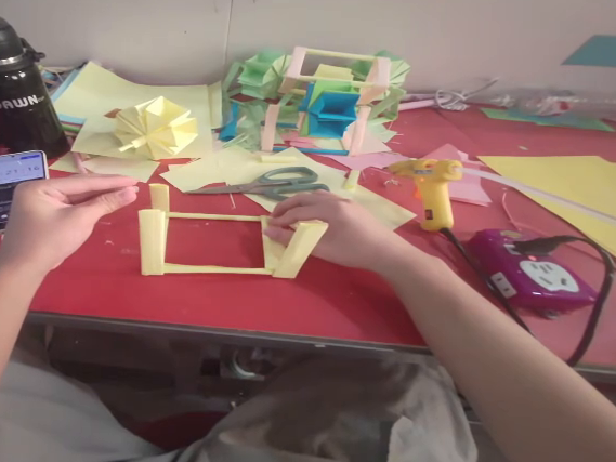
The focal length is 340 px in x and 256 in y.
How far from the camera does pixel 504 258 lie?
0.43 metres

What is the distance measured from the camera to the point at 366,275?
0.38 meters

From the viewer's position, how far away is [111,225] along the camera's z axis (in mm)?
346

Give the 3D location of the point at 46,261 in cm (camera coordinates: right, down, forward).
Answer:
(-19.1, 3.6, 21.9)

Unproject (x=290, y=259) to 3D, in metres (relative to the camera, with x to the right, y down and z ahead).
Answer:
(-0.019, 0.033, 0.330)

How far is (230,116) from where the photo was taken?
21.48 inches

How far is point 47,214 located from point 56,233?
0.02 meters

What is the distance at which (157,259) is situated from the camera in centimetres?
29.9

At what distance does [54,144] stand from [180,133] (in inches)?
7.36

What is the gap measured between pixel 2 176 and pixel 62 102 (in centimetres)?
26.8

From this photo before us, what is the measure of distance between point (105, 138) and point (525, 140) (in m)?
0.73

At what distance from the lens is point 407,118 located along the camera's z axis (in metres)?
0.70

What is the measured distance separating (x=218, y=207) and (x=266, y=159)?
141 millimetres

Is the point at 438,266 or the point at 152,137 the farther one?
the point at 152,137

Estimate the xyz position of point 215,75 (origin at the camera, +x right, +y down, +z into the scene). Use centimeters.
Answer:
(-16.8, -40.0, 58.8)

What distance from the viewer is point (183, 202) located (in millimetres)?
397

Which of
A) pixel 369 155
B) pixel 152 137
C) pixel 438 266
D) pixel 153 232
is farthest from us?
pixel 369 155

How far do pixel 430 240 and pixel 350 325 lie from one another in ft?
0.58

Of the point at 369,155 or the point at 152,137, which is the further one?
the point at 369,155

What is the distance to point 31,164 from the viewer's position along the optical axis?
32.5cm

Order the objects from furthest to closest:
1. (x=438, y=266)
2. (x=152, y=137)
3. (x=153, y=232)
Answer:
(x=152, y=137)
(x=438, y=266)
(x=153, y=232)

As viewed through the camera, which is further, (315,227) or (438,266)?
(438,266)

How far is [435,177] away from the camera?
43.3 cm
